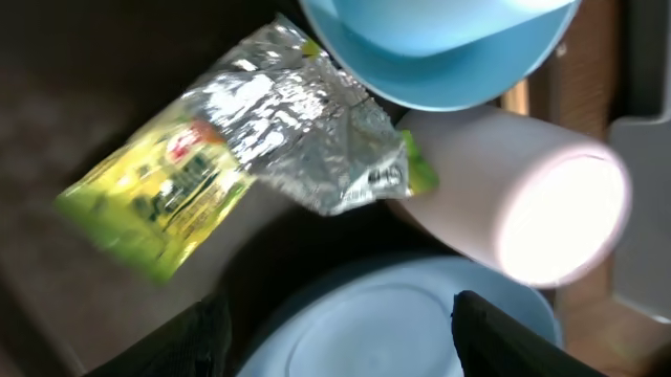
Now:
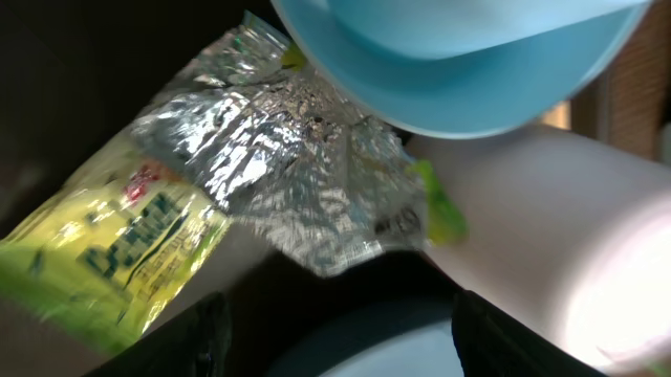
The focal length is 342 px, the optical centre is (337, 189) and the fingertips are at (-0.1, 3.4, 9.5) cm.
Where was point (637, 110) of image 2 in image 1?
[587, 111]
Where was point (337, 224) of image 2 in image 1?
[339, 180]
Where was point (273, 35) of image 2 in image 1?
[296, 30]
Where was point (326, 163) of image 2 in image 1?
[331, 136]
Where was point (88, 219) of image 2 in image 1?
[140, 172]
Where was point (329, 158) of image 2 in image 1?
[333, 132]
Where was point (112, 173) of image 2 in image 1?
[164, 134]
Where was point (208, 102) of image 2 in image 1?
[241, 81]
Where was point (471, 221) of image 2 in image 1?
[441, 177]
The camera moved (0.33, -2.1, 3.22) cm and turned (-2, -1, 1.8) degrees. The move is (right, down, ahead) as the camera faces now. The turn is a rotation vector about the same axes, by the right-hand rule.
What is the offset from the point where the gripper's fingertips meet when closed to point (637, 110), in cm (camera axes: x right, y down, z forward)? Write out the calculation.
Match in image 1: (587, 111)
Lens distortion: small
With the camera's turn undone = (587, 111) rotated by (2, 1, -1.8) degrees = (596, 89)
Disparity in x = 596 - 637 = -41 px
Pixels from centre = 596 - 337 = 259 px
Depth = (focal length * move right - pixels from centre * move ahead) / disparity = (342 * 0.33 - 259 * 3.22) / (-41) = (112.86 - 833.98) / (-41) = -721.12 / (-41) = 17.6 cm
Right of the camera ≈ 15.7 cm
Down from the camera ≈ -4.1 cm
From the fingertips = (right, down, depth) - fingertips = (15.7, -4.1, 17.6) - (-0.1, 3.4, 9.5) = (15.8, -7.5, 8.1) cm
Between the fingers? no
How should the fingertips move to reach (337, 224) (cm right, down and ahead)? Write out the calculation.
Match in image 1: (339, 180)
Lens distortion: small
With the camera's turn undone = (339, 180) rotated by (2, 1, -1.8) degrees = (345, 168)
Disparity in y = 168 - 224 = -56 px
Pixels from centre = 168 - 189 = -21 px
Depth = (focal length * move down - pixels from centre * move ahead) / disparity = (342 * (-2.1) - (-21) * 3.22) / (-56) = (-718.2 - (-67.62)) / (-56) = -650.58 / (-56) = 11.6 cm
Right of the camera = (x - centre x) * depth / focal length = (337 - 337) * 11.6 / 342 = 0.0 cm
Down from the camera = (y - centre y) * depth / focal length = (224 - 189) * 11.6 / 342 = 1.2 cm
From the fingertips = (right, down, depth) - fingertips = (0.0, 1.2, 11.6) - (-0.1, 3.4, 9.5) = (0.1, -2.2, 2.1) cm
Between the fingers? no
